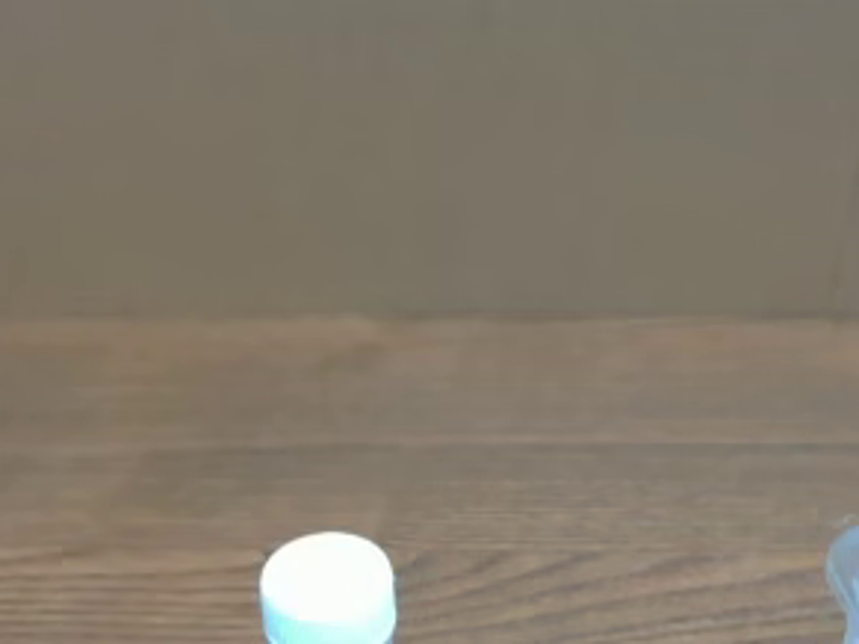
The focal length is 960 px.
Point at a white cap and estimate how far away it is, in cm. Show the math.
Position in the image: (332, 571)
Opposite edges: (264, 607), (394, 607)
Apparent span = 394 − 264 = 130 px
Real span ≈ 2.8 cm
Distance from the camera = focal length × real span ÷ apparent span = 960 × 2.8 ÷ 130 = 20.7 cm
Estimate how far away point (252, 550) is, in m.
0.403
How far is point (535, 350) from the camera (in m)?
0.569
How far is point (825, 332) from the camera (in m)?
0.590
